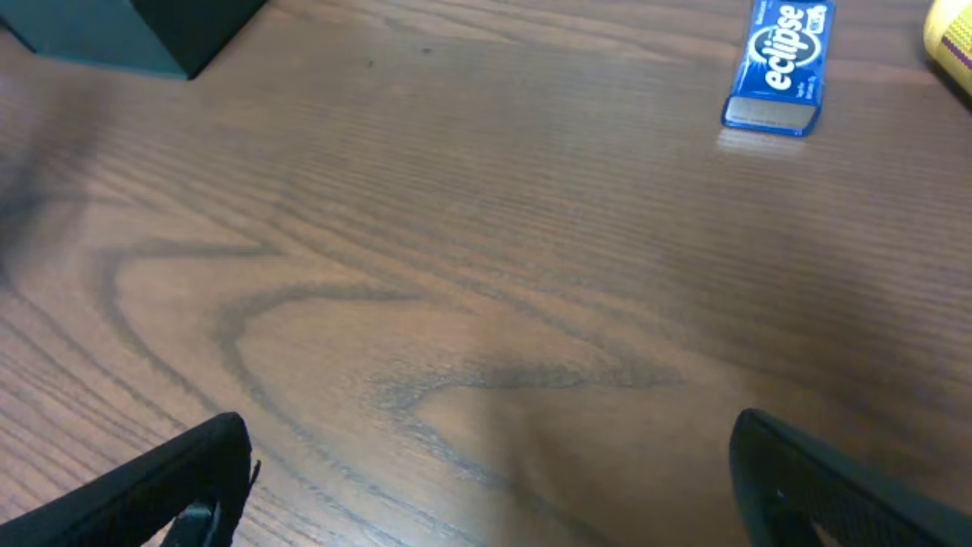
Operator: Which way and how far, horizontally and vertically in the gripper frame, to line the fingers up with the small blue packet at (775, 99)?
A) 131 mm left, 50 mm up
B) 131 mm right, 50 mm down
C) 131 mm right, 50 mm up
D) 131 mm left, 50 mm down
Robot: C) 131 mm right, 50 mm up
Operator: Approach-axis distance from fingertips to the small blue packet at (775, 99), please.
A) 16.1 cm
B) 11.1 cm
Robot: A) 16.1 cm
